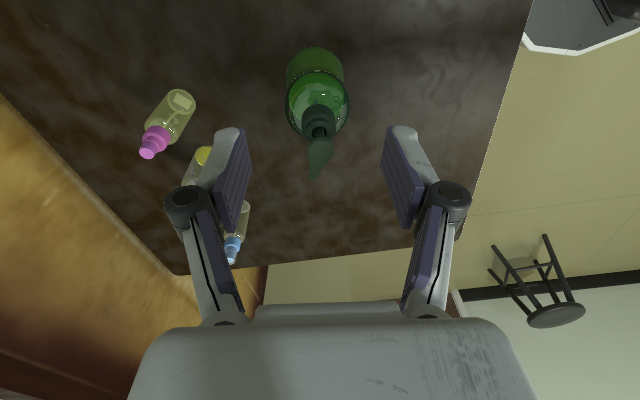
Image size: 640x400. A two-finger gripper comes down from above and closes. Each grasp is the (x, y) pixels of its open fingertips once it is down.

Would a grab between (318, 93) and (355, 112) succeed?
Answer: No

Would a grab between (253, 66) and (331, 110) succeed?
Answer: No

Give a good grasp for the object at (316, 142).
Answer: [[292, 134], [335, 150]]

